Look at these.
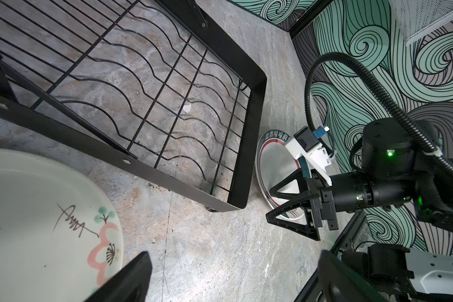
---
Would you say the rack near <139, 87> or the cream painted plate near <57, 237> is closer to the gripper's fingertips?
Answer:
cream painted plate
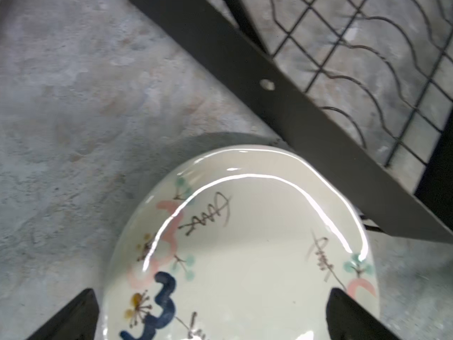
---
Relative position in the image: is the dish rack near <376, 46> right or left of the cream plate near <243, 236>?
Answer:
right
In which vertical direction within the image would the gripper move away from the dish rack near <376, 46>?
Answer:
down
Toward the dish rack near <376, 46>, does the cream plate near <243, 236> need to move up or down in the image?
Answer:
up
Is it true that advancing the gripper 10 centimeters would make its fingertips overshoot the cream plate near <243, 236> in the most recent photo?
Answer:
yep
